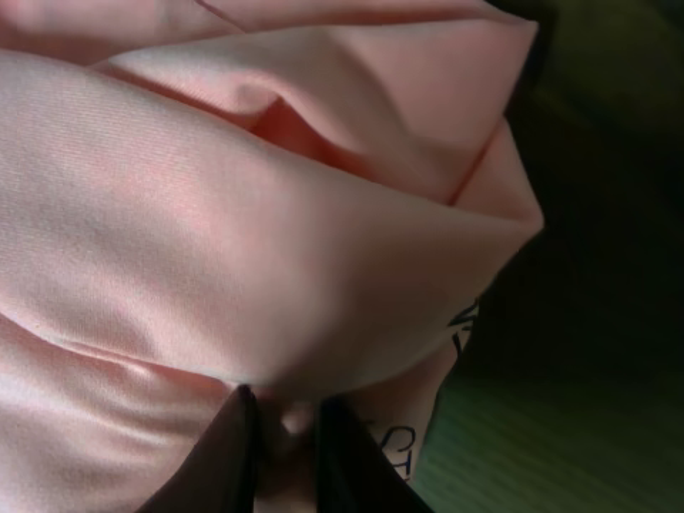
How would you describe where the pink fabric at (163,214) is, relative to the fingers, on all three gripper axes (centimeters)? Number only. Positive means right and down and forward.
[-2.4, -4.0, +1.4]
